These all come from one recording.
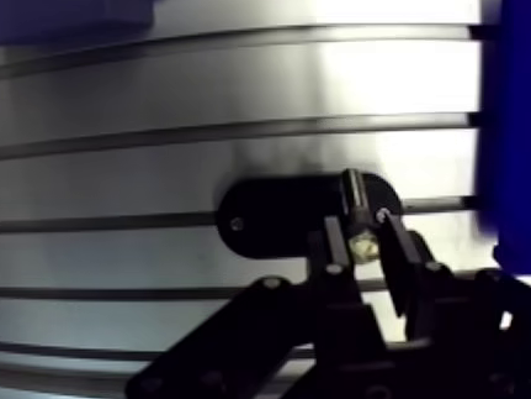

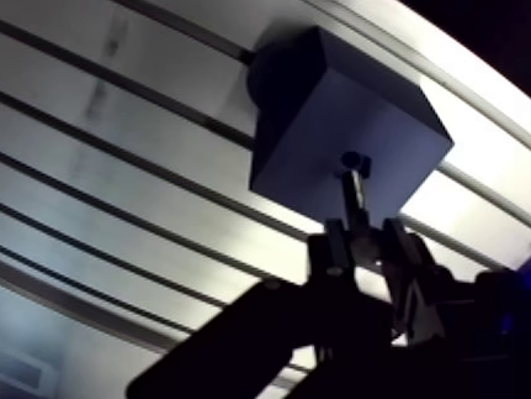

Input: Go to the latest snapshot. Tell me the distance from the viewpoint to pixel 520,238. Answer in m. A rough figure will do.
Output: 0.34
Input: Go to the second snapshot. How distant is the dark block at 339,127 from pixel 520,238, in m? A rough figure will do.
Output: 0.22
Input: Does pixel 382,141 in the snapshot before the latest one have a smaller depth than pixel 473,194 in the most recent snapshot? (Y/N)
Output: Y
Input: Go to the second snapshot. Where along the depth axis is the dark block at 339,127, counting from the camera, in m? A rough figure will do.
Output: 0.21
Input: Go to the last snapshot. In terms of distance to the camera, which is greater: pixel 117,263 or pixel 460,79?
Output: pixel 117,263
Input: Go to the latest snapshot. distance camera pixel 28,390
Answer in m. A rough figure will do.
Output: 0.50
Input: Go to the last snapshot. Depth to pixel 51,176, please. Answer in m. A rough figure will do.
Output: 0.32
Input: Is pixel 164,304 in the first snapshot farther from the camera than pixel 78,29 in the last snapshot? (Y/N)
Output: Y
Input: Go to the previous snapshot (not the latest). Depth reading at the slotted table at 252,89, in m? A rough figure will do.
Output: 0.25
